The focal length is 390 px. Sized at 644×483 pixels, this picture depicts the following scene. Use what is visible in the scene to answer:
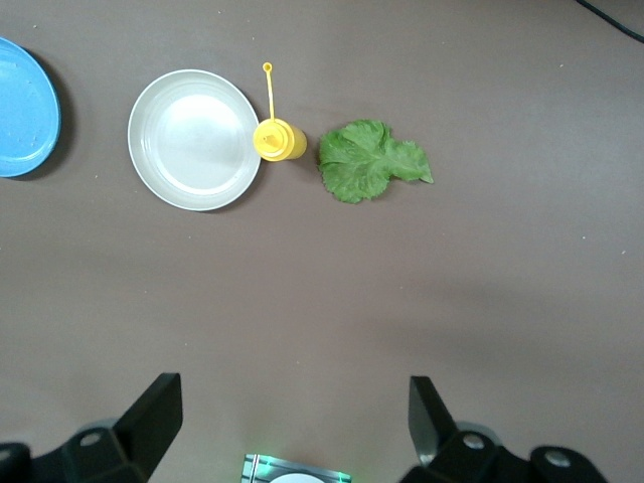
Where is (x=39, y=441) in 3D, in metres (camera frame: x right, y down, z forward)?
(-0.526, 0.366, 0.714)

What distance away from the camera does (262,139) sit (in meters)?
0.430

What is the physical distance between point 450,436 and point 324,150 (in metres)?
0.493

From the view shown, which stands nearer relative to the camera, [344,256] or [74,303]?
[344,256]

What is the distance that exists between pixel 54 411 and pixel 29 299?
214 mm

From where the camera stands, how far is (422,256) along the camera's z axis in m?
0.603

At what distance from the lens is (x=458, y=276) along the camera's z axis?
23.87 inches

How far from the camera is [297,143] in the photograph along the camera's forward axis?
482mm

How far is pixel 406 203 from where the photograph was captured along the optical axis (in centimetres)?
58.8

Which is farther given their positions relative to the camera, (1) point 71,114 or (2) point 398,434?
(2) point 398,434

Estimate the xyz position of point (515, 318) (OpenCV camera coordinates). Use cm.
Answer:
(30.4, 12.0, 61.5)

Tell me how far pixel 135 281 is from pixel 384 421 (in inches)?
18.97

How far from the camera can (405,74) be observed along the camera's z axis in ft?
1.804

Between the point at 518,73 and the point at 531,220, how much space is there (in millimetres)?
211

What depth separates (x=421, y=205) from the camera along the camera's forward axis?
1.928 ft

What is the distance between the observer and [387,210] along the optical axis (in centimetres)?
59.2

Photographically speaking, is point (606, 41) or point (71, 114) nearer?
point (606, 41)
